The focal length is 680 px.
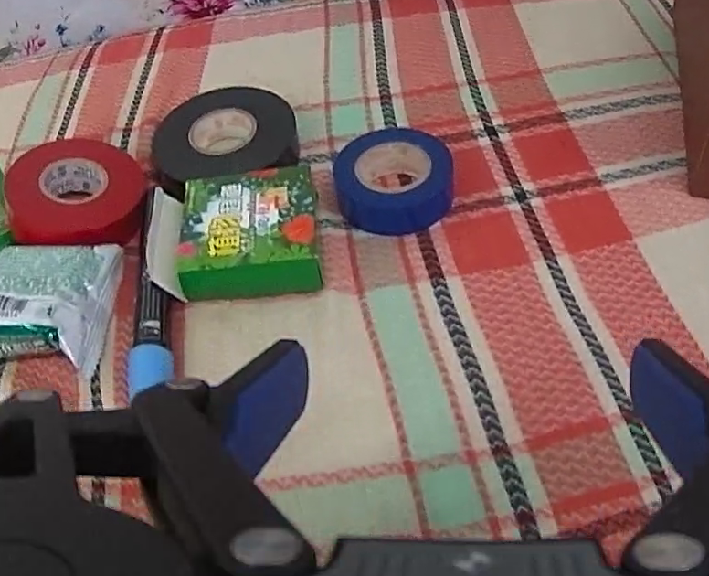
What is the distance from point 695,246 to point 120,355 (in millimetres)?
255

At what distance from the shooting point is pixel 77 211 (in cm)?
29.8

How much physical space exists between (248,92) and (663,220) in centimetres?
22.4

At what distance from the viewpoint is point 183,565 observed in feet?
0.200

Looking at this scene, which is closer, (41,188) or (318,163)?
(41,188)

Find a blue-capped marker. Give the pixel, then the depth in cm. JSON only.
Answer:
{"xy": [149, 333], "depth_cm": 26.1}

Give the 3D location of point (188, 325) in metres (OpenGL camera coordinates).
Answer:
(-0.069, -0.017, -0.280)

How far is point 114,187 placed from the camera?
1.029 ft

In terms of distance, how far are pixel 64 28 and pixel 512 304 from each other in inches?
15.33

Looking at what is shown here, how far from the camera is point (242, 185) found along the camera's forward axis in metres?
0.305

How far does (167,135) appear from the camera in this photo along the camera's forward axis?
0.337m

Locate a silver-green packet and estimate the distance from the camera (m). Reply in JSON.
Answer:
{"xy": [42, 303], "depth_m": 0.258}

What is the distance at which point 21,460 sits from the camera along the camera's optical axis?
8.7cm

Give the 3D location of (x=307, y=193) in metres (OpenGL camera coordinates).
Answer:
(-0.021, 0.041, -0.296)

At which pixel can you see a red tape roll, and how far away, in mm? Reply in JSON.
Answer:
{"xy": [74, 193], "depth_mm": 305}

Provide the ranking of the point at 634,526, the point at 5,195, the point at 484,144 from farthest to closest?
the point at 484,144 → the point at 5,195 → the point at 634,526

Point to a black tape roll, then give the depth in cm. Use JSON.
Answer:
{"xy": [227, 143], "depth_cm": 33.0}

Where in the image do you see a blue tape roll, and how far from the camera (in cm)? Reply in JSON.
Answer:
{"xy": [396, 182], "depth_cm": 30.5}

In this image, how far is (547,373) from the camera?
0.824ft

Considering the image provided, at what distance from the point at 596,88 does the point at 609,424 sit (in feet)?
0.677

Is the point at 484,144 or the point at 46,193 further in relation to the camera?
the point at 484,144

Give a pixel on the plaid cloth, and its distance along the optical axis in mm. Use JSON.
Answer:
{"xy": [540, 278], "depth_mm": 279}

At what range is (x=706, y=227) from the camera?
0.939ft
